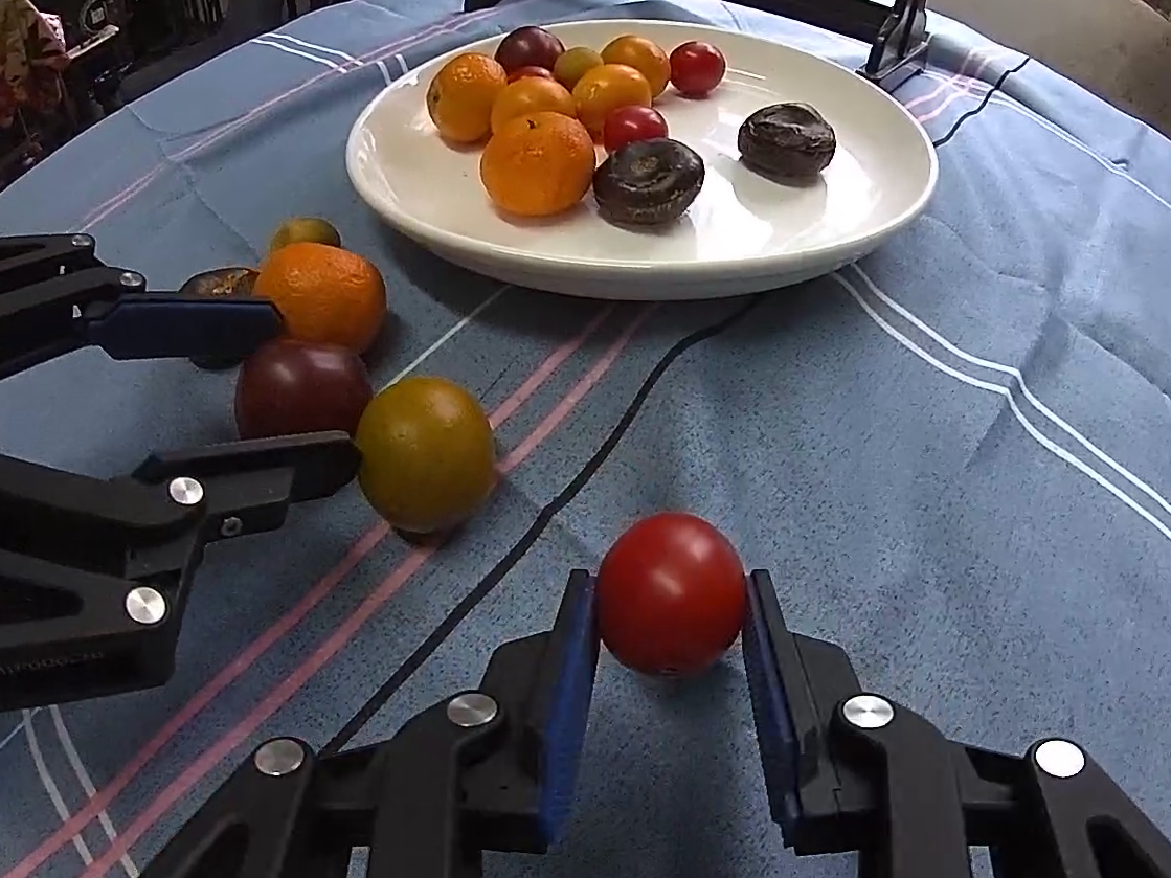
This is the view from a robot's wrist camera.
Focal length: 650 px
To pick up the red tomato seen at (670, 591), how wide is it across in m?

0.027m.

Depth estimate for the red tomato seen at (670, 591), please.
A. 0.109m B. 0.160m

A

